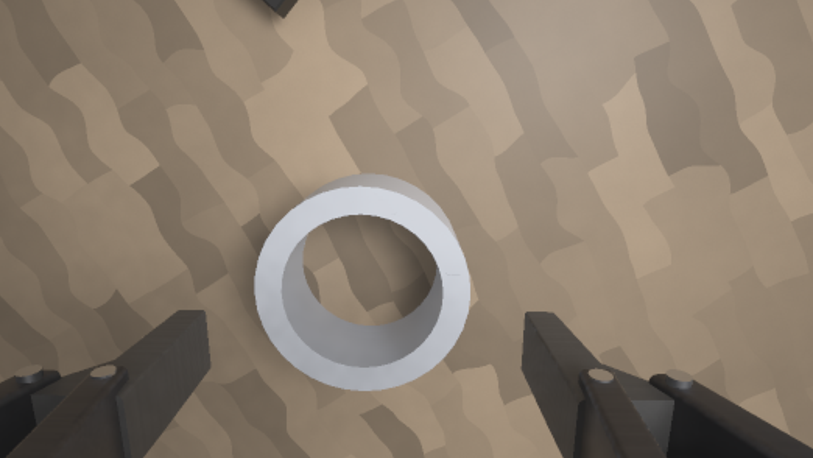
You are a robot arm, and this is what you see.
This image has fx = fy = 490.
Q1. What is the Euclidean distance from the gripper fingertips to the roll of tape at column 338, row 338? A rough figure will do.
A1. 5 inches.

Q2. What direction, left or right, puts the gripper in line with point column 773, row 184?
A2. Right.

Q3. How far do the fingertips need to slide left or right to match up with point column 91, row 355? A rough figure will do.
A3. 7 inches to the left.

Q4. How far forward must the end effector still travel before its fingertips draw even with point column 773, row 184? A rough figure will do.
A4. 5 inches.

